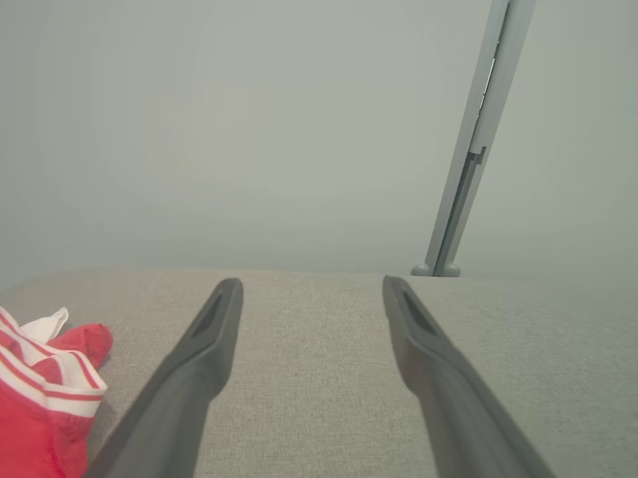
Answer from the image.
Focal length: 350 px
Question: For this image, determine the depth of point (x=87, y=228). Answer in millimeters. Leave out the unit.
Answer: 697

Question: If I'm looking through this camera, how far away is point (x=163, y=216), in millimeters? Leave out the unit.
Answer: 701

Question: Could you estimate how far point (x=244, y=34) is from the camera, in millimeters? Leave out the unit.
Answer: 585

